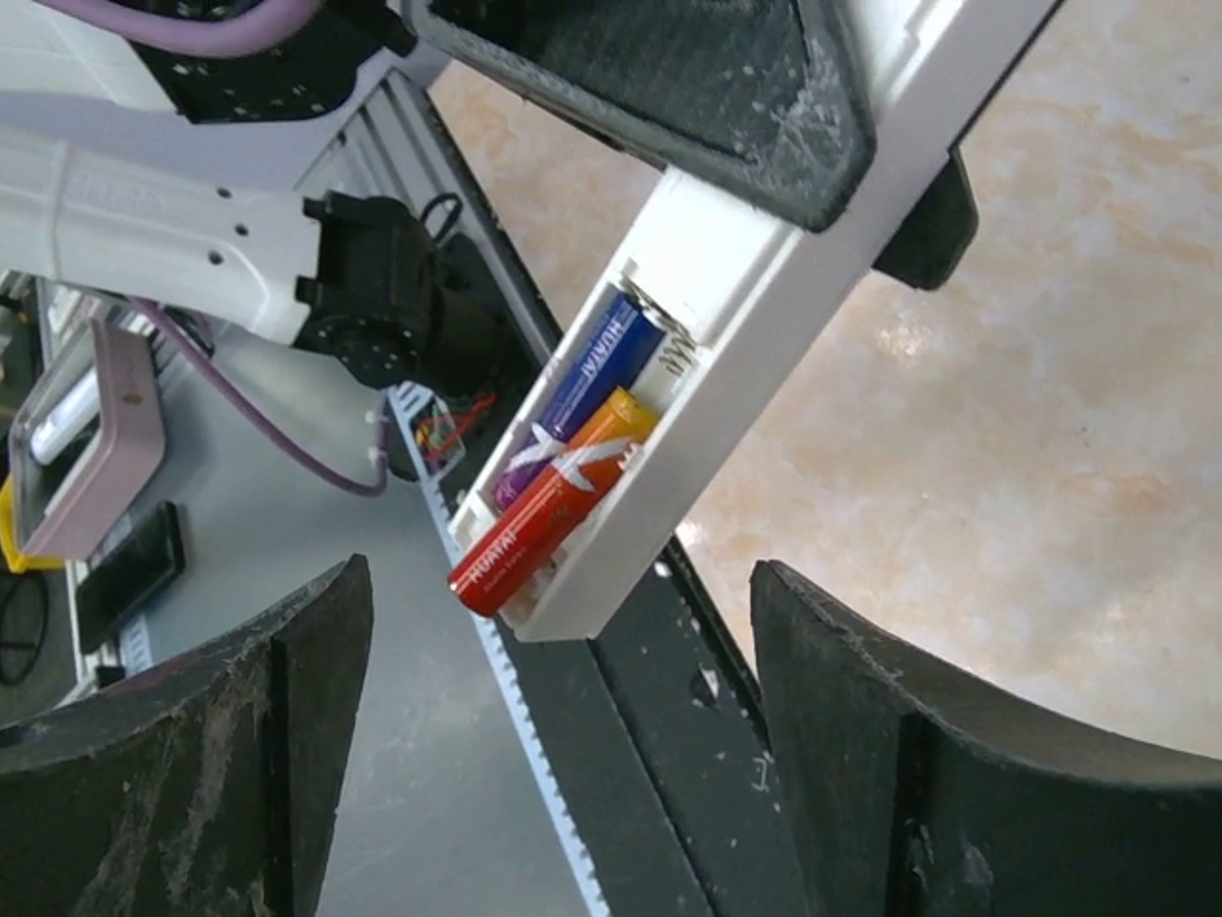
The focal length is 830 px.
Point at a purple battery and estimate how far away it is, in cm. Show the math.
Position in the image: (625, 342)
Edges: (530, 485), (643, 312)
Apparent size = √((643 - 530)² + (485 - 312)²) = 207 px
Actual size ≈ 3.5 cm
Depth = focal length × actual size / apparent size = 830 × 3.5 / 207 = 14.0 cm
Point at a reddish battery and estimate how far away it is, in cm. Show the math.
Position in the image: (533, 526)
Edges: (464, 604), (642, 407)
Apparent size = √((642 - 464)² + (604 - 407)²) = 266 px
Actual size ≈ 4.3 cm
Depth = focal length × actual size / apparent size = 830 × 4.3 / 266 = 13.4 cm
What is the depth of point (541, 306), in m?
0.538
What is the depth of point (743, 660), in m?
0.404
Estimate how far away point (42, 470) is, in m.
0.858
